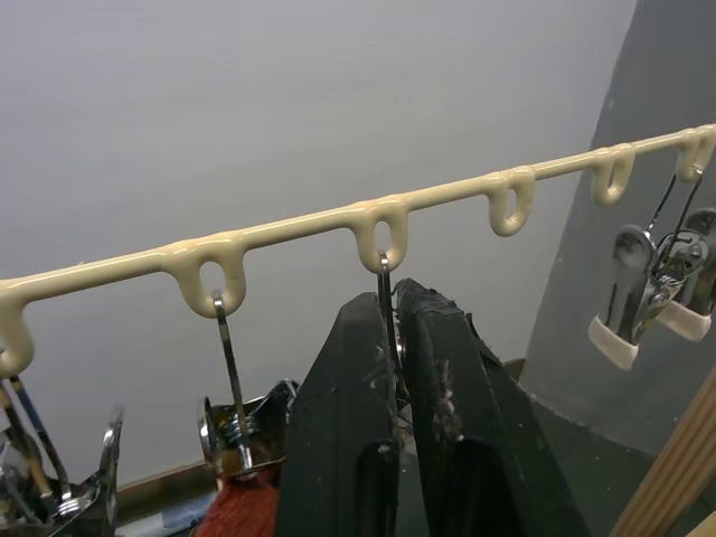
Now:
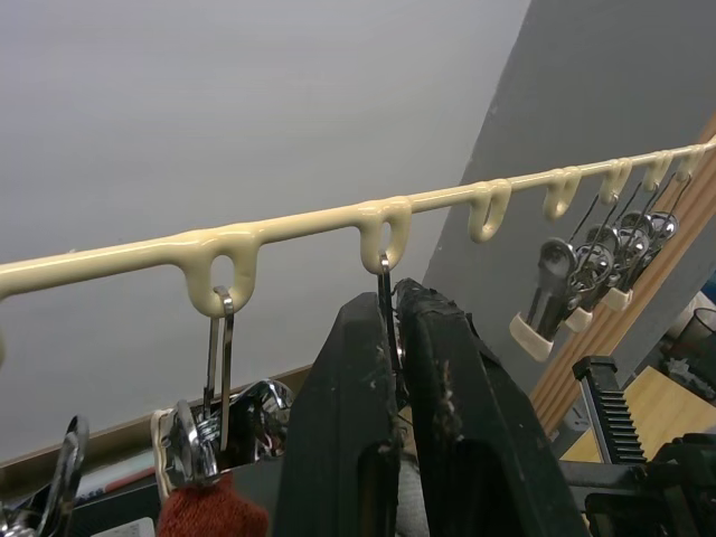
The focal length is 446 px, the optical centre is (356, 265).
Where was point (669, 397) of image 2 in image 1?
out of view
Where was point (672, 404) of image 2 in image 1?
out of view
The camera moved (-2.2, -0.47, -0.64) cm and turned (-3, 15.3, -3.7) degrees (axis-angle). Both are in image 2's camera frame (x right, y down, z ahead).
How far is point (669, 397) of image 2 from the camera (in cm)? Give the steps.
Match in image 1: out of view, so can't triangulate
Depth ≈ 51.4 cm
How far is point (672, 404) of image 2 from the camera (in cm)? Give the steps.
Match in image 1: out of view, so can't triangulate
Depth ≈ 50.3 cm
